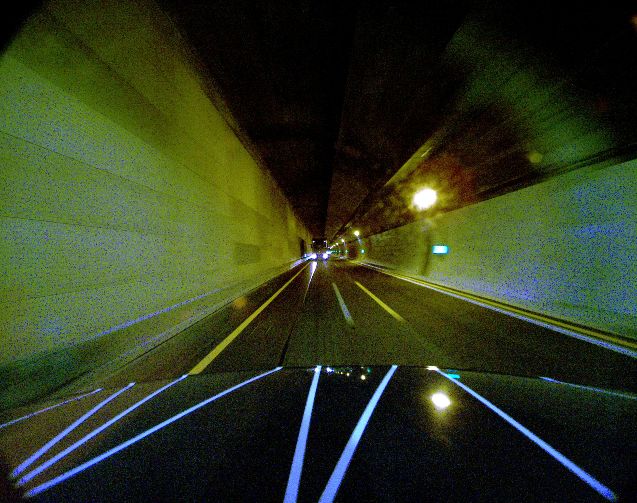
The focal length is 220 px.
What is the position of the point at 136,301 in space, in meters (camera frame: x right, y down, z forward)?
(-3.65, 0.95, 4.44)

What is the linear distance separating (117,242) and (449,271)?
10.9 m

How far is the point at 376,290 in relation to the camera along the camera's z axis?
9414 millimetres

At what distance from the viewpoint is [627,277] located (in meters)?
4.44

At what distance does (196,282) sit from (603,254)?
9.88m

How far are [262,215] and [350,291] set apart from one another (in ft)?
28.0

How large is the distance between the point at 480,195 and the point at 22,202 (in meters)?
10.2

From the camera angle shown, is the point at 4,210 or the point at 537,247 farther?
the point at 537,247

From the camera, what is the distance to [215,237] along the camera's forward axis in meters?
7.98

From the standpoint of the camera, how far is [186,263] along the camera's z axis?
6.20 metres

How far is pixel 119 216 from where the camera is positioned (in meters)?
4.19

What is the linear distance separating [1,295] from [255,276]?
991cm

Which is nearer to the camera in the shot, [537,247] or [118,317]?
[118,317]

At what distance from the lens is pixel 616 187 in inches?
178

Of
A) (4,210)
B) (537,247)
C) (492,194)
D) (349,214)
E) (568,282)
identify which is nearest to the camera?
(4,210)

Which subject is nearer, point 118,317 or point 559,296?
point 118,317

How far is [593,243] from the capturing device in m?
4.85

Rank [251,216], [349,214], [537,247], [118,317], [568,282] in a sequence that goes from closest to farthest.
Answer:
[118,317] → [568,282] → [537,247] → [251,216] → [349,214]

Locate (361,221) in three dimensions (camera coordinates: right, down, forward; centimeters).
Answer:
(449, -351, 2433)

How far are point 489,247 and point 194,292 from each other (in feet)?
31.1

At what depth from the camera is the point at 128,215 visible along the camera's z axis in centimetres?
438

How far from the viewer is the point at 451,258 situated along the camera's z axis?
31.8 ft

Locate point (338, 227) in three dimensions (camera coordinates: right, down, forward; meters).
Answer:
(3.41, -4.81, 41.08)
